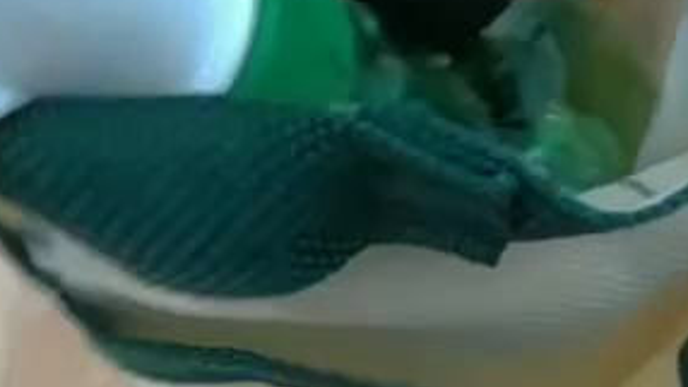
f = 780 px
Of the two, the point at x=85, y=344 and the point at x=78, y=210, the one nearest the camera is the point at x=78, y=210.
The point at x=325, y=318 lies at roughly 8.8 cm from the camera.
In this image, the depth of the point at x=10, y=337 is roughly 22.6 cm.
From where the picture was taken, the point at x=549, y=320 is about 8.4 cm away.
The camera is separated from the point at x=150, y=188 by 7.0 cm.
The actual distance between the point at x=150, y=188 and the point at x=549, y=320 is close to 4.4 cm.
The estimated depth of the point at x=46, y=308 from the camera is 22.8 cm.
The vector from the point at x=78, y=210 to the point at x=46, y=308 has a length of 17.0 cm.
